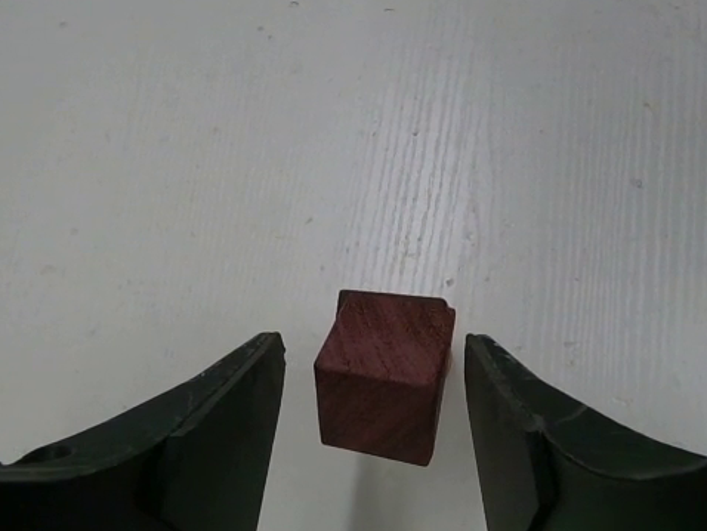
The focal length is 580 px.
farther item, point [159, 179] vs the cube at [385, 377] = Point [159, 179]
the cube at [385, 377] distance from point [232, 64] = 187 millimetres
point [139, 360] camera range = 247 millimetres
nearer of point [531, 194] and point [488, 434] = Point [488, 434]
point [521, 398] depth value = 95 millimetres
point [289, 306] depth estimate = 238 millimetres
